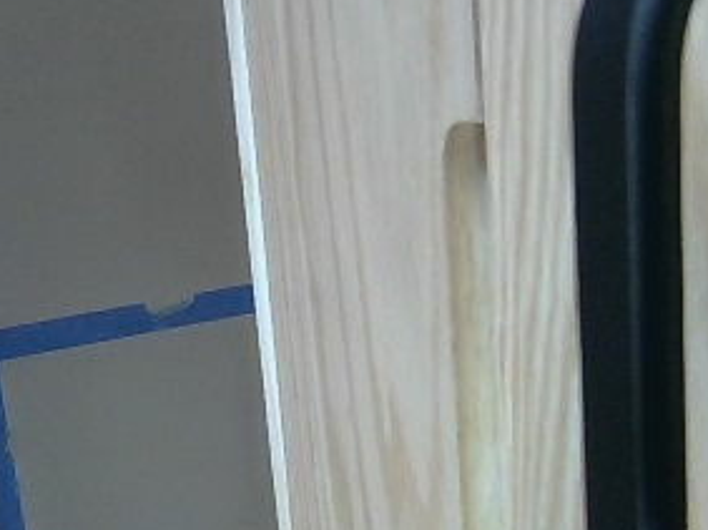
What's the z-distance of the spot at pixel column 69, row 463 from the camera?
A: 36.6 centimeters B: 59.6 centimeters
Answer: A
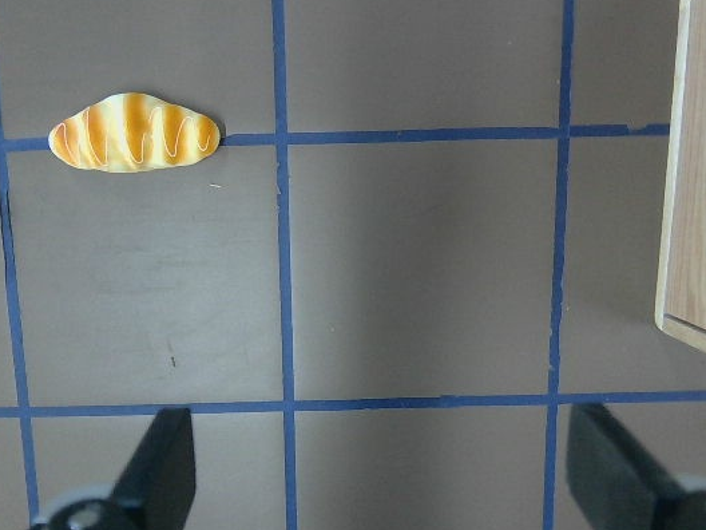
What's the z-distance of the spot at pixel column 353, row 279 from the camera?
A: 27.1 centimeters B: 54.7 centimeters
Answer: B
